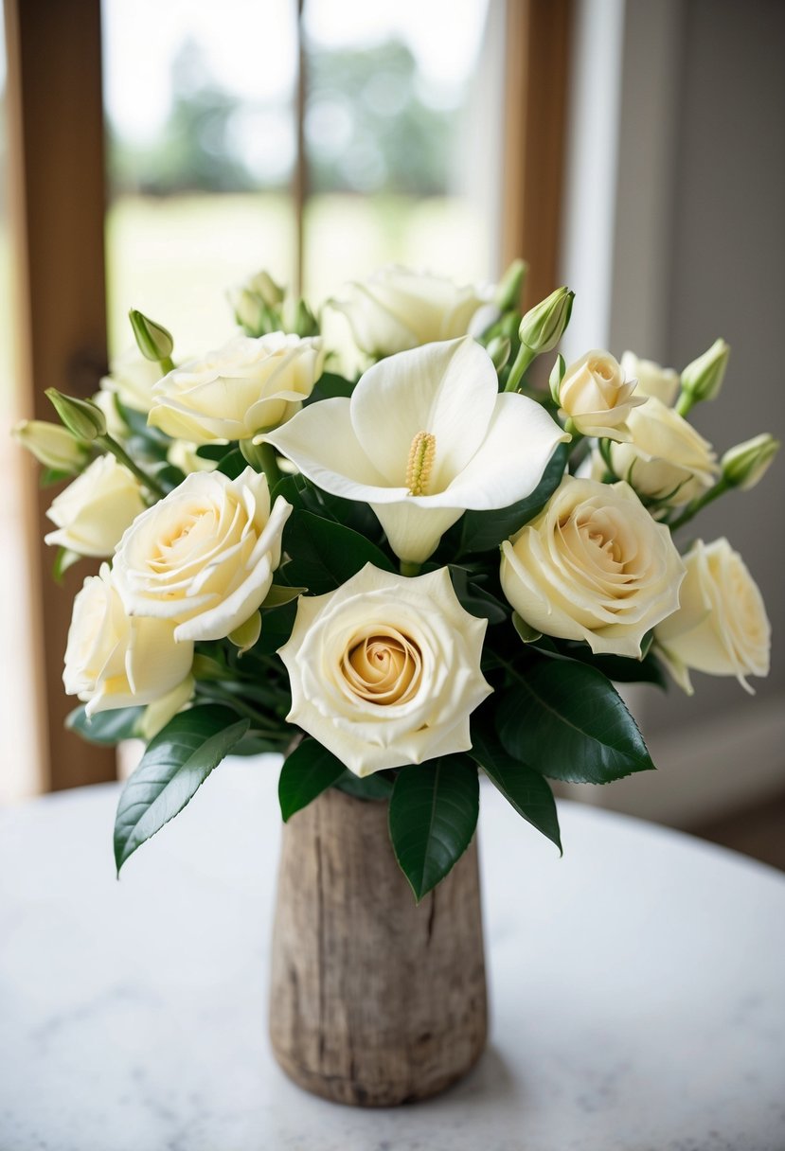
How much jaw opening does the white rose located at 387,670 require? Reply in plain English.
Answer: The white rose located at 387,670: about 8.8 cm.
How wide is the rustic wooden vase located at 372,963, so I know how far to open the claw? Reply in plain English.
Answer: The rustic wooden vase located at 372,963: about 11.6 cm.
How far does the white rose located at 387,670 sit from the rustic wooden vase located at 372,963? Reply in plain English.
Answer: Around 21.8 cm.
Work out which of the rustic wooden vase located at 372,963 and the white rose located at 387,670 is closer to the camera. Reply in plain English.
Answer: The white rose is nearer.
